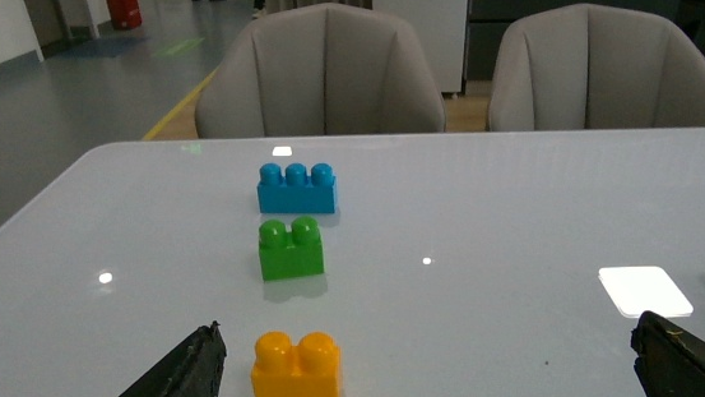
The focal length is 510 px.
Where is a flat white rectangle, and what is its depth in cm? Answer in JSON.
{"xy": [645, 291], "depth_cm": 49.8}
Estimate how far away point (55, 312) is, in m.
0.496
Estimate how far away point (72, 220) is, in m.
0.652
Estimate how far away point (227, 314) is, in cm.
48.4
